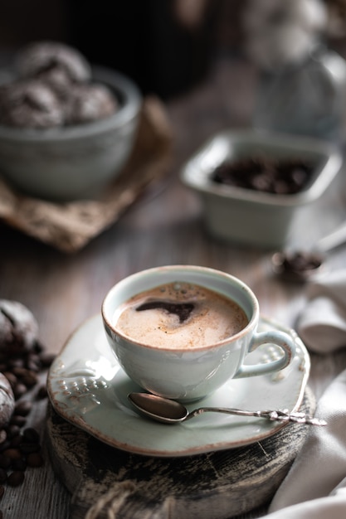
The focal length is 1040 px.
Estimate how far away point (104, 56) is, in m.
1.090
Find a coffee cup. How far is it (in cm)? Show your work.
Pixel: (187, 330)
Edges: (101, 313), (294, 350)
Apparent span = √((294 - 101)² + (350 - 313)²) = 197 px
Physical span ≈ 11.4 cm
Distance from the camera = focal length × physical span / apparent span = 1040 × 11.4 / 197 = 60.2 cm
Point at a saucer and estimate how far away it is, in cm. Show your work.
Pixel: (129, 431)
Edges: (50, 391), (299, 404)
Apparent span = √((299 - 50)² + (404 - 391)²) = 249 px
Physical span ≈ 14.5 cm
Distance from the camera = focal length × physical span / apparent span = 1040 × 14.5 / 249 = 60.6 cm
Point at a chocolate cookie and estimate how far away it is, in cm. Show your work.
Pixel: (52, 61)
Edges: (17, 56), (90, 66)
Apparent span = √((90 - 17)² + (66 - 56)²) = 74 px
Physical span ≈ 6.3 cm
Distance from the camera = focal length × physical span / apparent span = 1040 × 6.3 / 74 = 88.5 cm
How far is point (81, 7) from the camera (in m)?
1.053
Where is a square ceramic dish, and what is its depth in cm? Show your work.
Pixel: (250, 203)
Edges: (202, 200), (340, 162)
Apparent span = √((340 - 202)² + (200 - 162)²) = 143 px
Physical span ≈ 11.6 cm
Distance from the camera = focal length × physical span / apparent span = 1040 × 11.6 / 143 = 84.4 cm
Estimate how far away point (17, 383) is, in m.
0.677
